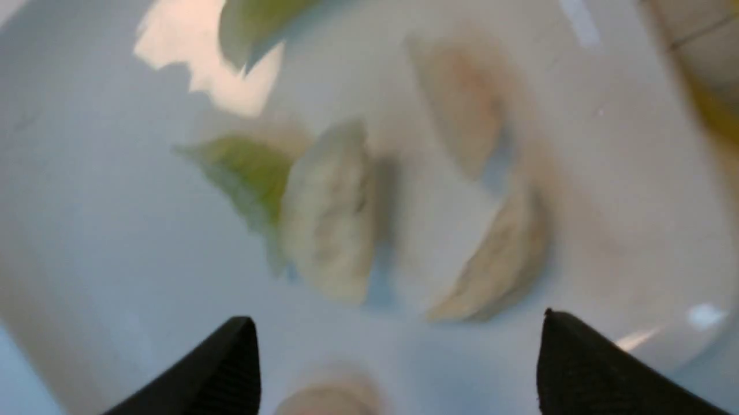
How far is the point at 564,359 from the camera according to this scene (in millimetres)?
103

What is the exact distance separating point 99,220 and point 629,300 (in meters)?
0.193

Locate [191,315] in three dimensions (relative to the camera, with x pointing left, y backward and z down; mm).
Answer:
(71, -197, 37)

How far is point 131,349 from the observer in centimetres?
20.0

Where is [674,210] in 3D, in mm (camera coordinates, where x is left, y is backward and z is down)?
(-98, -176, -2)

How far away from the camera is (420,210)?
0.184m

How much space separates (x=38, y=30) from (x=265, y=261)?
11.4cm

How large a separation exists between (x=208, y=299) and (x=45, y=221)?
6.7 cm

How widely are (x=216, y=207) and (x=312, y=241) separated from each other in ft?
0.139

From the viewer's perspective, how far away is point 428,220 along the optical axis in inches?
7.28

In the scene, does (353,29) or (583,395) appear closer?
(583,395)

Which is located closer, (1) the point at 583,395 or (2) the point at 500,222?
(1) the point at 583,395

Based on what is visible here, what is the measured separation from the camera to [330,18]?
0.583 ft

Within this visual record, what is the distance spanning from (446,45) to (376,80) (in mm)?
26

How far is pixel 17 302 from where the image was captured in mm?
201

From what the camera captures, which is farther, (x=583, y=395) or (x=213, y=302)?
(x=213, y=302)

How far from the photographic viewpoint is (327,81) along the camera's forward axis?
0.592ft

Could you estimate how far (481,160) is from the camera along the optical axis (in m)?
0.179

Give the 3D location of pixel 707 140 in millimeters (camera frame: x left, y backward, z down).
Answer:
(-104, -168, -24)

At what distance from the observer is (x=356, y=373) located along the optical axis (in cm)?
19.6

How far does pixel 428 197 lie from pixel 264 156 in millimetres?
59
